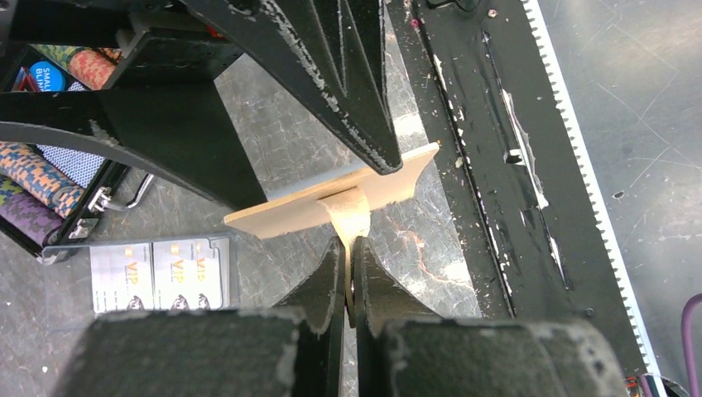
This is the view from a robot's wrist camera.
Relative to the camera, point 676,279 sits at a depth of 15 inches.
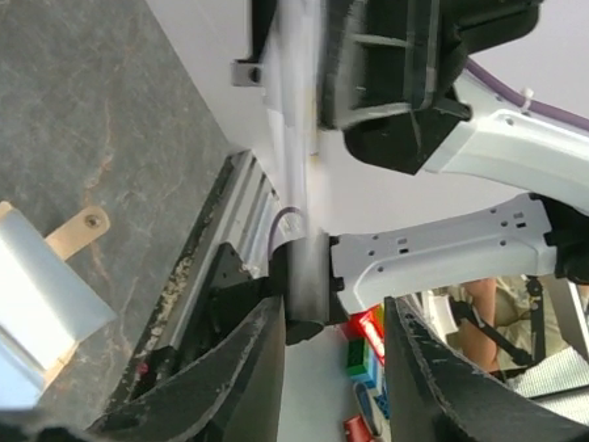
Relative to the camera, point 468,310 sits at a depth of 62 inches.
